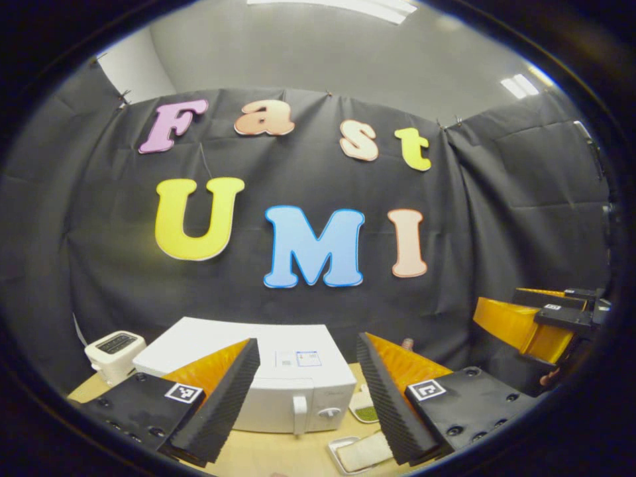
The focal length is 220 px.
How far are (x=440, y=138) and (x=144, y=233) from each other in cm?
157.9

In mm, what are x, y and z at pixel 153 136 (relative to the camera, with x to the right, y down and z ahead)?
(-719, -530, 617)

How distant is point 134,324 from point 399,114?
1.71 meters

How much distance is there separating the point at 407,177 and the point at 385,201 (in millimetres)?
198

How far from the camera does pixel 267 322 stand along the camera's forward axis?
0.68m

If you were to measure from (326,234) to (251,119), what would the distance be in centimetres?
63.9

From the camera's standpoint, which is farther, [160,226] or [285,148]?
[285,148]

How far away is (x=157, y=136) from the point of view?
62.4cm

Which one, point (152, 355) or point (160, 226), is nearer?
point (152, 355)

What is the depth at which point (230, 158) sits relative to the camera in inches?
27.57

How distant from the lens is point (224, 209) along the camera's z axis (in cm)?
66.9

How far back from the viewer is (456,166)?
95.2 centimetres

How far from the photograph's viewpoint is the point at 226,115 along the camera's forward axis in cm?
71.1

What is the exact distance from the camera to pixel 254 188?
0.71 metres

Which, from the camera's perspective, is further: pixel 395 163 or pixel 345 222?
pixel 395 163

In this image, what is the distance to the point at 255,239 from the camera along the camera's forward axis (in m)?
0.69

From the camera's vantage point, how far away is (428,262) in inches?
32.55

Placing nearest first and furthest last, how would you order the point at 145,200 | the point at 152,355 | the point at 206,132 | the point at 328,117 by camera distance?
the point at 152,355, the point at 145,200, the point at 206,132, the point at 328,117

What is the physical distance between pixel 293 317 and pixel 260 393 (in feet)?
1.43

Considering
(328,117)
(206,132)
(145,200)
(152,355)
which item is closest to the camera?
(152,355)

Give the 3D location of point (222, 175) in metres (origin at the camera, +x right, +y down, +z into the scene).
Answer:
(-0.347, -0.263, 0.688)

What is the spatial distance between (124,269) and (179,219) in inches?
12.91

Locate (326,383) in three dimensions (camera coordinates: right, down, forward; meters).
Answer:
(0.021, 0.289, 0.289)
